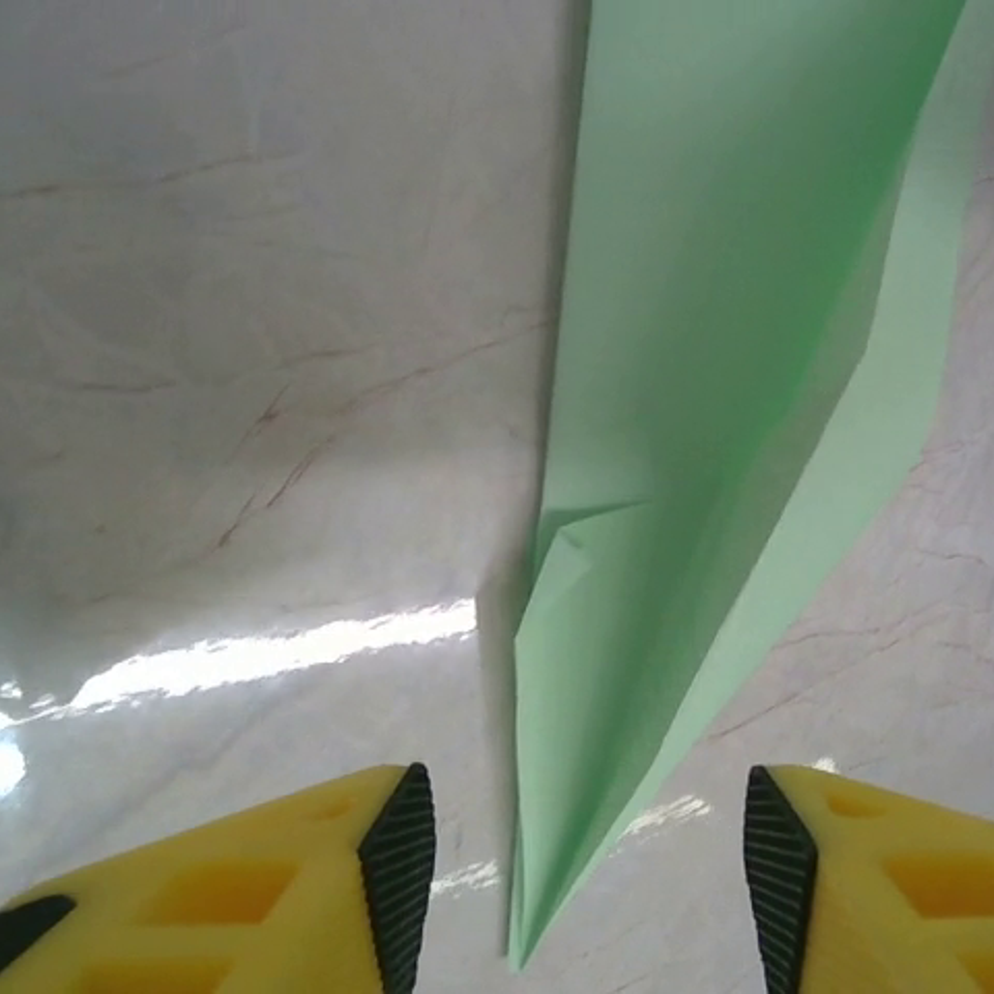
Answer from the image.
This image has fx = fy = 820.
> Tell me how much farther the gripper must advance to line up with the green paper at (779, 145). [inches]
Approximately 3.4 in
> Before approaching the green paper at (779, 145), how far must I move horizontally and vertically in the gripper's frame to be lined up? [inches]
1.3 in right, 2.6 in up
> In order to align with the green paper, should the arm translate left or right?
Right
